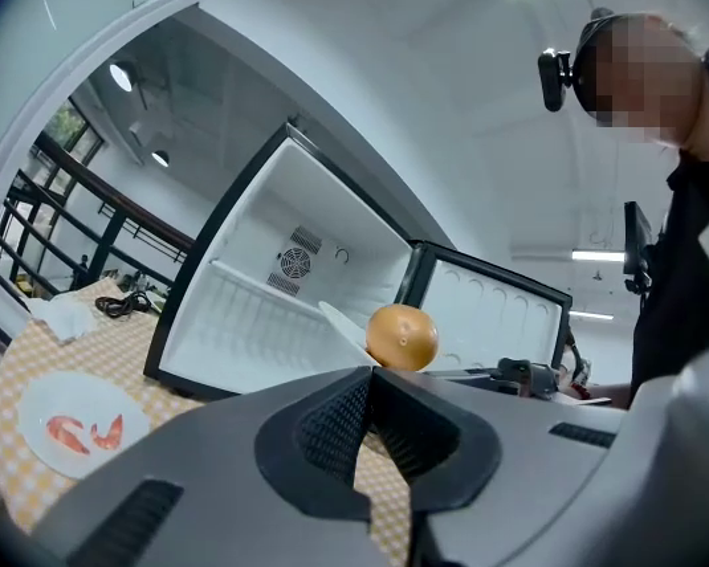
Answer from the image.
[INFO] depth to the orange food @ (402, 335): 201 mm.
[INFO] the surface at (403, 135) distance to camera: 1538 mm.
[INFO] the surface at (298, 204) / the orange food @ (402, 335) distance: 434 mm.
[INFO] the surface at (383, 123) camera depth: 1389 mm.
